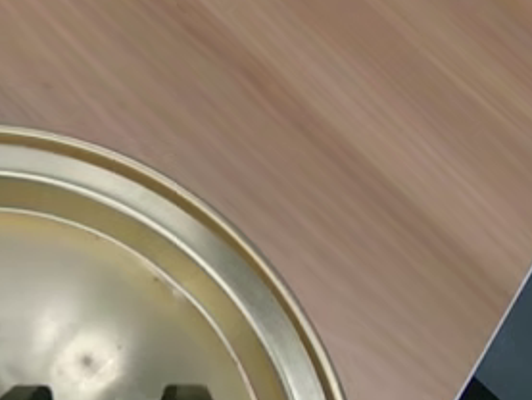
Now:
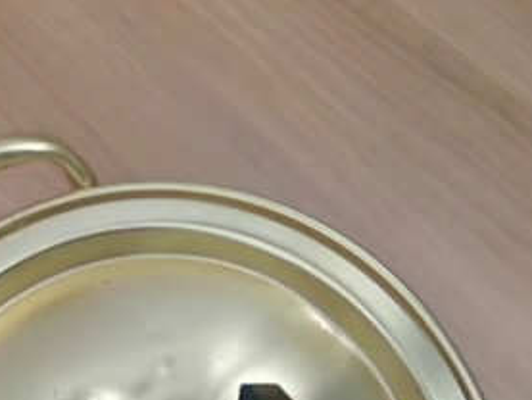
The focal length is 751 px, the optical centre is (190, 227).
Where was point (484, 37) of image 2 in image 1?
[239, 3]
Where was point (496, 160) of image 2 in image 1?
[244, 126]
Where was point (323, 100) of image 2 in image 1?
[72, 51]
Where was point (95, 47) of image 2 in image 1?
out of view
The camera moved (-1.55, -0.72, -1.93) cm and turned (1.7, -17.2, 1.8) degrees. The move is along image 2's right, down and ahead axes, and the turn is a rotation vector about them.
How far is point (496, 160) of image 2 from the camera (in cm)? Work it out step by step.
Same point in image 1: (244, 126)
Lens distortion: small
Without the rotation = (244, 126) rotated by (-1.7, 17.2, -1.8) degrees = (479, 137)
Disparity in y = 137 − 160 = -23 px
Pixels from centre = 137 − 227 = -90 px
Depth = (focal length × move down − pixels from centre × move ahead) / disparity = (751 × (-0.72) − (-90) × (-1.93)) / (-23) = (-540.72 − 173.7) / (-23) = -714.42 / (-23) = 31.1 cm
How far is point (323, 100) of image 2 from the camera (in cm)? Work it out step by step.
Same point in image 1: (72, 51)
Lens distortion: small
Without the rotation = (72, 51) rotated by (-1.7, 17.2, -1.8) degrees = (294, 75)
Disparity in x = 294 − 323 = -29 px
Pixels from centre = 294 − 190 = 104 px
Depth = (focal length × move right − pixels from centre × move ahead) / disparity = (751 × (-1.55) − 104 × (-1.93)) / (-29) = (-1164.05 − (-200.72)) / (-29) = -963.33 / (-29) = 33.2 cm
